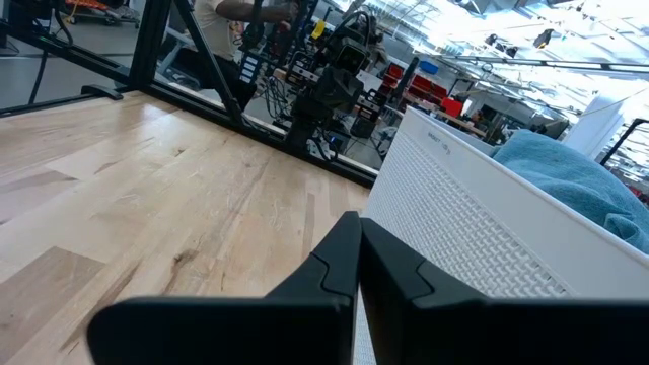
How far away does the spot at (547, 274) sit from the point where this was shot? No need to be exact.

0.12m

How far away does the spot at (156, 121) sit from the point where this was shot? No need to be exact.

0.59m

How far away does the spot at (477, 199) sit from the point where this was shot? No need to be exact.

0.18m

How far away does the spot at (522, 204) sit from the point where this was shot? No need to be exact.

0.15m

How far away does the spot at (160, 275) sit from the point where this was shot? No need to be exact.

0.30m

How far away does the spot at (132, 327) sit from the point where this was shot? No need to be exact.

0.04m

